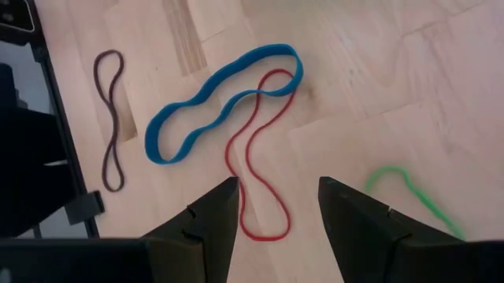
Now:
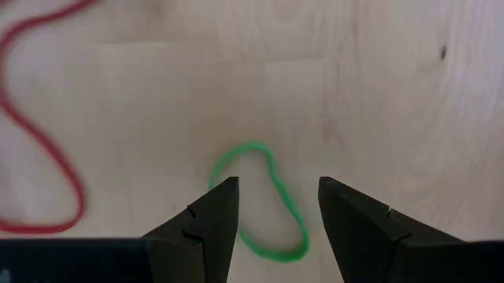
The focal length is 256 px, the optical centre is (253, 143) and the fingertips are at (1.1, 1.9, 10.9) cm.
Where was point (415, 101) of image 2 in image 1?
out of view
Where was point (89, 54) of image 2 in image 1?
[285, 138]
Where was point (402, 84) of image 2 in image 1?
out of view
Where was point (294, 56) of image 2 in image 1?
[402, 105]
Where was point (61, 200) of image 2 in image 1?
[279, 220]
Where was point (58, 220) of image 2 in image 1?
[278, 233]
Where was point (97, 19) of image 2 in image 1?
[287, 120]
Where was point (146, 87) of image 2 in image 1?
[317, 147]
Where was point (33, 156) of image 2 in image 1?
[265, 196]
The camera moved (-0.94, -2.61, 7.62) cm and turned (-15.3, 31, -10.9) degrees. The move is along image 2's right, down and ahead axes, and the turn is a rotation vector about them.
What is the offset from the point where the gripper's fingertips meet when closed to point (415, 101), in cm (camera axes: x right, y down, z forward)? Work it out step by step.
Match in image 1: out of view, so can't triangulate
Depth by eye ≈ 12.5 cm
Right of the camera = (x − centre x) × depth ÷ focal length = (415 − 253) × 12.5 ÷ 256 = 7.9 cm
Down from the camera = (y − centre y) × depth ÷ focal length = (101 − 143) × 12.5 ÷ 256 = -2.1 cm
Offset = (right, down, depth) − fingertips = (7.9, -2.1, 12.5) − (1.1, 1.9, 10.9) = (6.8, -4.0, 1.6) cm
Between the fingers? no
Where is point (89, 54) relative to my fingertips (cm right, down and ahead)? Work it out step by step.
Match in image 1: (285, 138)
Lens distortion: small
Corrected for the turn = (285, 138) rotated by (15.3, -31, 10.9) degrees = (146, 55)
Shift in x = 146 − 89 = 57 px
Pixels from centre = 146 − 253 = -107 px
Depth = (focal length × move right − pixels from centre × move ahead) ÷ shift = (256 × (-0.94) − (-107) × 7.62) ÷ 57 = (-240.64 − (-815.34)) ÷ 57 = 574.7 ÷ 57 = 10.1 cm
Right of the camera ≈ -6.6 cm
Down from the camera ≈ -3.6 cm
Offset = (right, down, depth) − fingertips = (-6.6, -3.6, 10.1) − (1.1, 1.9, 10.9) = (-7.7, -5.5, -0.8) cm
Between the fingers? no
